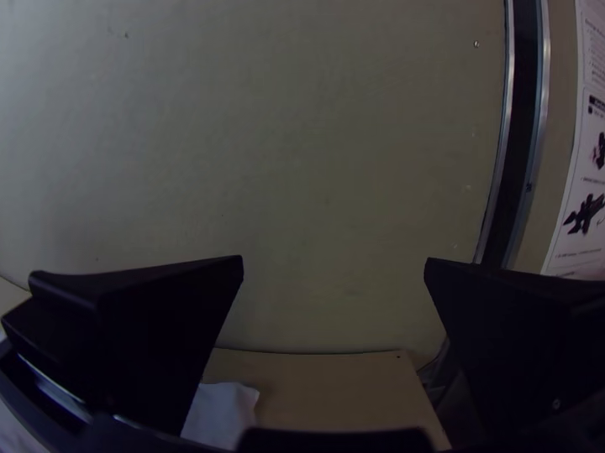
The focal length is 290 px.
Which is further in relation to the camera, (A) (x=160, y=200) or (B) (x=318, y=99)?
(A) (x=160, y=200)

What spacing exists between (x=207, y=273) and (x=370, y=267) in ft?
1.391

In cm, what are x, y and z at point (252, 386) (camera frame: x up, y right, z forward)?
(-27.8, -9.2, 44.0)

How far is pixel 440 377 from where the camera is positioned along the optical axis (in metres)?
0.593

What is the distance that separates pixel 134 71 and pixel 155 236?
27.8 cm

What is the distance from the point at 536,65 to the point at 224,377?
0.806 meters

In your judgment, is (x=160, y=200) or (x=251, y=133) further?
(x=160, y=200)

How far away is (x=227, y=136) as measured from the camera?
0.401 m

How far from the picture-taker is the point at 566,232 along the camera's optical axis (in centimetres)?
45.6

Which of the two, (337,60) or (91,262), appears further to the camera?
(91,262)

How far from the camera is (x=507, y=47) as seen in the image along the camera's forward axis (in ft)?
1.101

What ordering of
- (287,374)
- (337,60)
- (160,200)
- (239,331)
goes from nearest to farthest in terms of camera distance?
(337,60) → (160,200) → (287,374) → (239,331)

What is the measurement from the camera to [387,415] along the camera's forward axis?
0.385m

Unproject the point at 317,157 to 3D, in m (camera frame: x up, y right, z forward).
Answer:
(0.101, 0.021, 0.413)

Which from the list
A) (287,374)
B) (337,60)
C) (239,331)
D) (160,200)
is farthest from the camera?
(239,331)

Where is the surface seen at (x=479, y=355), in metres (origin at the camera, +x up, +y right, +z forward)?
(-0.039, 0.049, 0.065)

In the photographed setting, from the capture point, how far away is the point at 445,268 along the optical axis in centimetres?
8.7

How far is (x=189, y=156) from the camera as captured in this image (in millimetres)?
411

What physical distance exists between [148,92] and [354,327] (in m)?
0.546

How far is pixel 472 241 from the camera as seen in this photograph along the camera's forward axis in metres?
0.469

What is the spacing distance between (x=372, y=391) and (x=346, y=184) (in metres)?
0.361

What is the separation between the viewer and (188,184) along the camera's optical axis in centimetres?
42.6

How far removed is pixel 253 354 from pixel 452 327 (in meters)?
0.502
